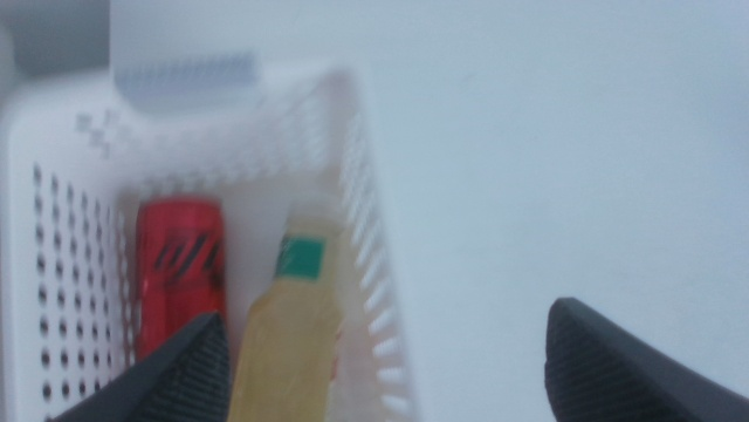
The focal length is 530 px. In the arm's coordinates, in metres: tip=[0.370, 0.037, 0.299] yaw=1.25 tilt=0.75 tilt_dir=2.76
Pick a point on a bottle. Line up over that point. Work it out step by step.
Bottle: at (282, 326)
Where the gripper would land: (370, 390)
Gap right in the picture ≈ -0.052 m
Gap up in the picture ≈ 0.036 m
Picture right, in the arm's axes = (cos(yaw), sin(yaw)) = (cos(1.25), sin(1.25)) = (0.315, 0.949)
Picture up, in the arm's axes = (-sin(yaw), cos(yaw)) = (-0.949, 0.315)
Move = gap right × picture right + gap up × picture up = -0.052 × (0.315, 0.949) + 0.036 × (-0.949, 0.315) = (-0.051, -0.038) m
New position = tip + move = (0.370, 0.037) + (-0.051, -0.038) = (0.319, -0.001) m
Distance to move = √((-0.051)² + (-0.038)²) = 0.064 m
Lined up before moving (within 0.02 m)? 0.064 ≥ 0.02, so no
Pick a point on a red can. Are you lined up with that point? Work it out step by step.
Red can: at (180, 222)
Where the gripper would land: (370, 390)
Gap right in the picture ≈ -0.118 m
Gap up in the picture ≈ 0.104 m
Picture right, in the arm's axes = (cos(yaw), sin(yaw)) = (cos(1.25), sin(1.25)) = (0.315, 0.949)
Picture up, in the arm's axes = (-sin(yaw), cos(yaw)) = (-0.949, 0.315)
Move = gap right × picture right + gap up × picture up = -0.118 × (0.315, 0.949) + 0.104 × (-0.949, 0.315) = (-0.136, -0.079) m
New position = tip + move = (0.370, 0.037) + (-0.136, -0.079) = (0.234, -0.042) m
Distance to move = √((-0.136)² + (-0.079)²) = 0.157 m
Lined up (within 0.02 m)? 0.157 ≥ 0.02, so no
